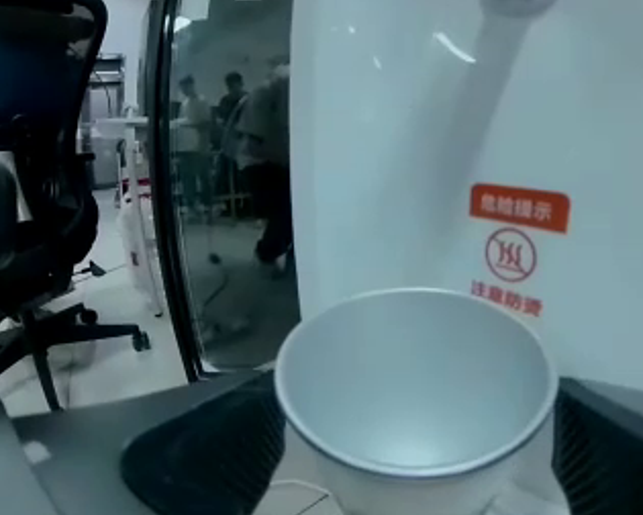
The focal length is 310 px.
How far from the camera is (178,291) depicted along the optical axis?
28.57 inches

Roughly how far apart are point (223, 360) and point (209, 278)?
22.3cm

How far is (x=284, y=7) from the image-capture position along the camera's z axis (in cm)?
52.9

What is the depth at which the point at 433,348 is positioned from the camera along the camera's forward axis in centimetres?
9.5

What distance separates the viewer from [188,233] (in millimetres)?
701

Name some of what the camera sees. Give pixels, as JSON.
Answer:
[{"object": "white paper cup", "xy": [413, 403]}]

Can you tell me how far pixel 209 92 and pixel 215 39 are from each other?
0.11 m

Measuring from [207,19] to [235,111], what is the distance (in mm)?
209

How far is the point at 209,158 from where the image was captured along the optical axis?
64.5cm

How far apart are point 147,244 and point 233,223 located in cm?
72.7

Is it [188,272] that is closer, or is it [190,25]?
[190,25]

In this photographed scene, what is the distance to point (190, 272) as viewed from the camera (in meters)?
0.73

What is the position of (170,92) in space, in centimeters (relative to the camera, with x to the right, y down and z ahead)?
(-33.1, -32.8, 60.2)

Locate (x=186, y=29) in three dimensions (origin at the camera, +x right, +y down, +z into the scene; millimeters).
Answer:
(-309, -454, 560)

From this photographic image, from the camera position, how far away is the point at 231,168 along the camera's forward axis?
2.122 feet

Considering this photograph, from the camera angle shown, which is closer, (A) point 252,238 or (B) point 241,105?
(B) point 241,105

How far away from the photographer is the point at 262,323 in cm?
75.8
